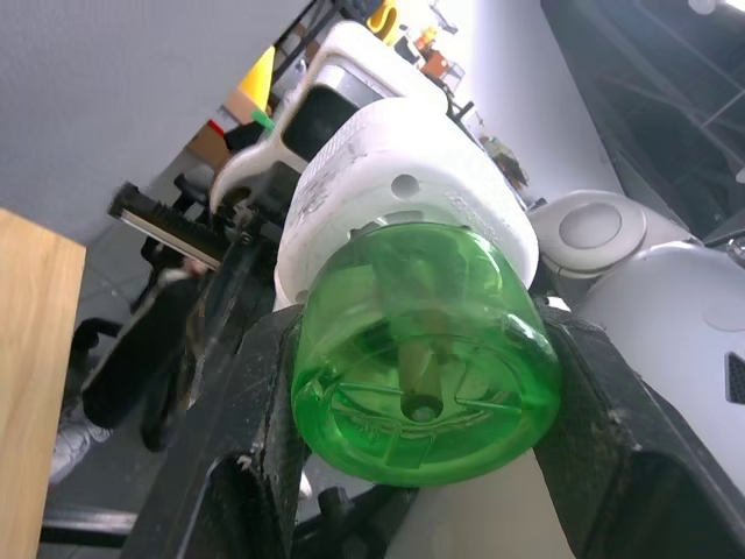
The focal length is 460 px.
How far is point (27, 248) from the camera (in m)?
0.45
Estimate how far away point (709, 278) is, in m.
0.23
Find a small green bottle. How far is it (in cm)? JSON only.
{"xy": [427, 377], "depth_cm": 7.0}
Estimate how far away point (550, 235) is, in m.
0.30
